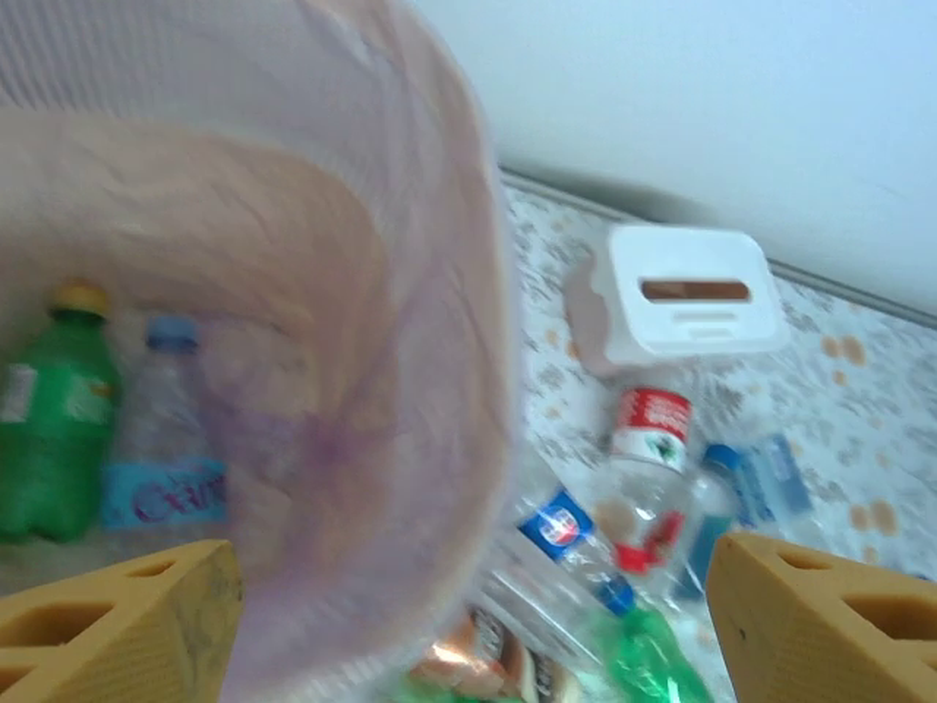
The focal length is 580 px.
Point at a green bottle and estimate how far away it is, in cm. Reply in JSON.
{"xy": [60, 387], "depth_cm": 34.0}
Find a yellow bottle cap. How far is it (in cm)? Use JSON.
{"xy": [79, 296], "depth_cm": 36.8}
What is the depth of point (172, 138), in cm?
27.7
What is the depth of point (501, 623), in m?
0.407
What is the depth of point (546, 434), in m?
0.520
